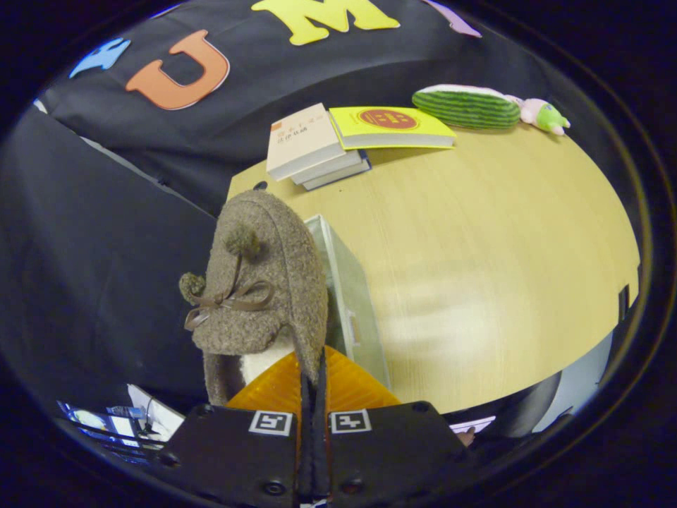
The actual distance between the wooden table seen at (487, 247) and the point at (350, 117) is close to 42 cm.
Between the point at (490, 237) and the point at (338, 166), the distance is 34 cm.
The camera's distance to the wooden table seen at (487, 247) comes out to 33 cm.
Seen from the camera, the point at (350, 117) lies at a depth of 45 cm.
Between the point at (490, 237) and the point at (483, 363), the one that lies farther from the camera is the point at (490, 237).
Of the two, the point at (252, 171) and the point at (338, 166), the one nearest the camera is the point at (338, 166).
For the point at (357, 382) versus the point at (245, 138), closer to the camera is the point at (357, 382).
